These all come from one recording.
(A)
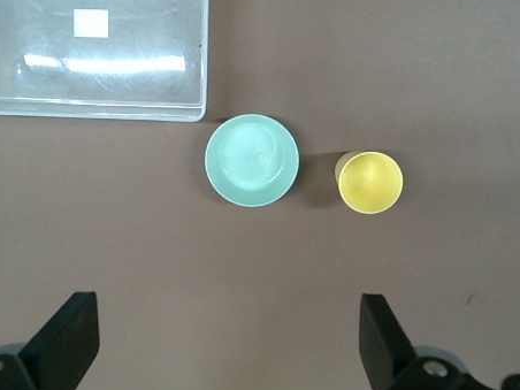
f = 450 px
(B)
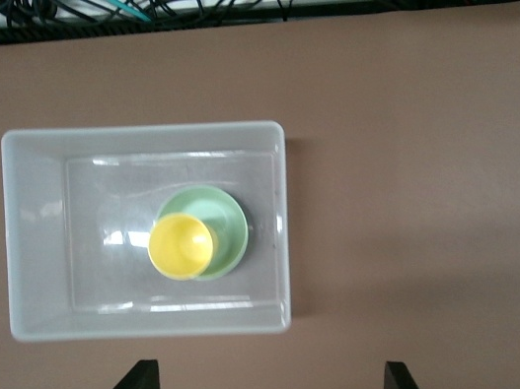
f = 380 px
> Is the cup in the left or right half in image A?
right
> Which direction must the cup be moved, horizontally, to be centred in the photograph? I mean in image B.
right
